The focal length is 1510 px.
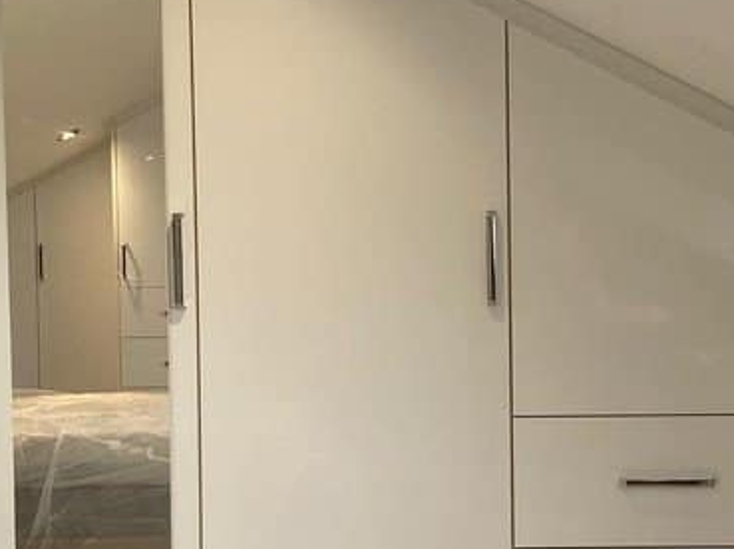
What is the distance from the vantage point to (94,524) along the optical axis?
2827 millimetres

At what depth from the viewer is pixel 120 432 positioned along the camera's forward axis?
2.83 m

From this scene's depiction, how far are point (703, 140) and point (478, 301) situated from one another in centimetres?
51

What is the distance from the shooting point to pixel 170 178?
112 inches

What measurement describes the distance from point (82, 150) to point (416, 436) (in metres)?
0.80

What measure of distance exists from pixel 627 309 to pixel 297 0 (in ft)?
2.72

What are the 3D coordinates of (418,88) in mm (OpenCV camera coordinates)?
(97, -342, 2791)

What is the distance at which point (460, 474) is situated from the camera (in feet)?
9.10

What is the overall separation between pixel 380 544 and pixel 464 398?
310 millimetres

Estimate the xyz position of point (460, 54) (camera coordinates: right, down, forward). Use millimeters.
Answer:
(173, -403, 2775)

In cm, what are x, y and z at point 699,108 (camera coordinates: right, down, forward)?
(61, -30, 272)

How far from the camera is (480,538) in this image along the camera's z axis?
276 cm

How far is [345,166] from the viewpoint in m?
2.81

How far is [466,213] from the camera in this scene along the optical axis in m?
2.78

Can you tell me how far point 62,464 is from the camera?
2.84m

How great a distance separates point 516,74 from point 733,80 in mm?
430

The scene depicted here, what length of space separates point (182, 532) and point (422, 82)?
0.94 meters

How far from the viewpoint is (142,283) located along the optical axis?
2828 millimetres
